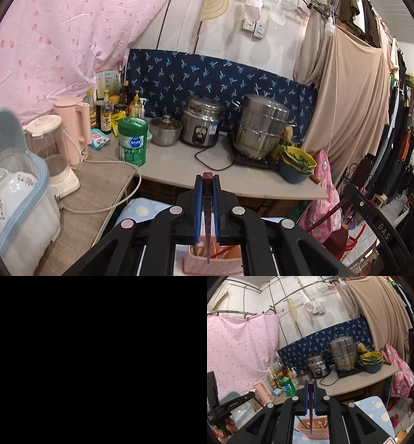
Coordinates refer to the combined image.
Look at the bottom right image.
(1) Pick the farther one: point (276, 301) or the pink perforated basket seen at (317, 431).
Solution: Point (276, 301)
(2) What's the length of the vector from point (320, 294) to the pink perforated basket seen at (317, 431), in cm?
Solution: 131.2 centimetres
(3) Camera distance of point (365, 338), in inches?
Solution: 32.1 inches
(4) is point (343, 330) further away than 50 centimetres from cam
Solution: Yes
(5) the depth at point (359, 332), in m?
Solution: 0.863 metres
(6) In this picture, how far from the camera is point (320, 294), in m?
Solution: 0.773 metres
